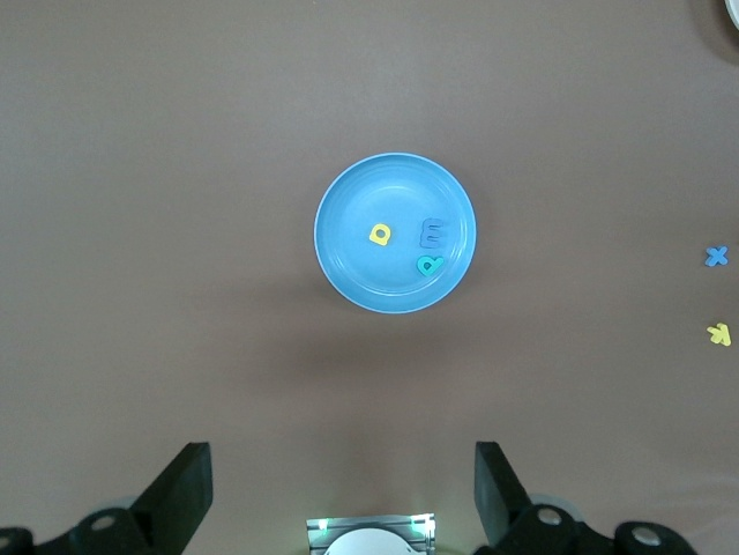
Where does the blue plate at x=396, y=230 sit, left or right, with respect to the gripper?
Right

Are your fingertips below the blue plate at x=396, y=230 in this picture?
Yes

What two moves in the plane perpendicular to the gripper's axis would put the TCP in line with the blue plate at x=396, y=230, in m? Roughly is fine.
Right 0.04 m, up 0.09 m

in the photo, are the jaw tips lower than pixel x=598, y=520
No

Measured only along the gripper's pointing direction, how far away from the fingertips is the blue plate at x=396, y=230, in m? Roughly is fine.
0.41 m

